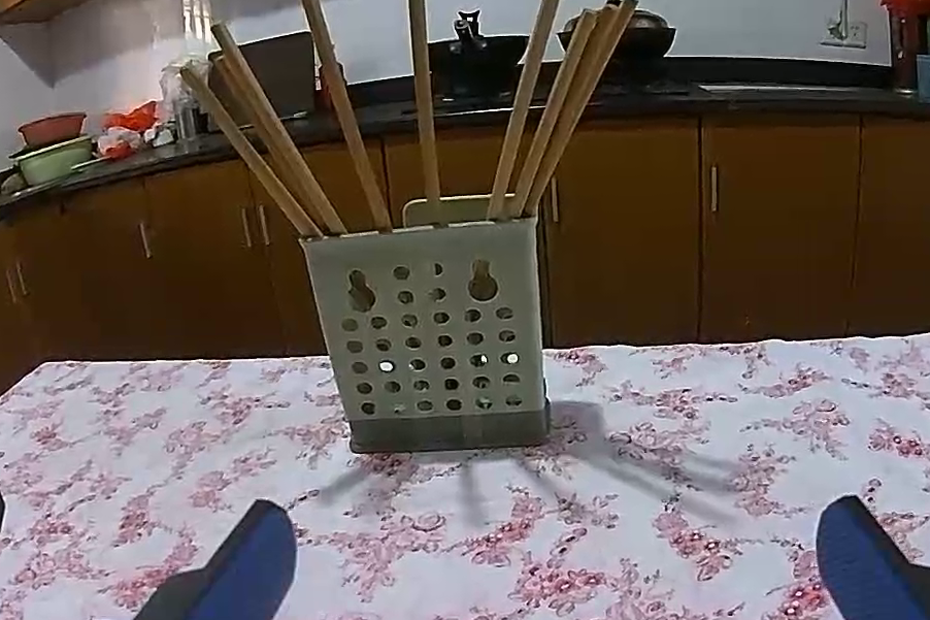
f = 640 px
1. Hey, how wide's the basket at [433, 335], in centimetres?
~12.9 centimetres
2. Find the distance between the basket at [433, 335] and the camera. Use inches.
~14.1 inches
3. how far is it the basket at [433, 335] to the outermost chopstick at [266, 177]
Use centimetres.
~13.1 centimetres
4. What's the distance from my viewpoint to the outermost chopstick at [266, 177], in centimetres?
~30.9 centimetres
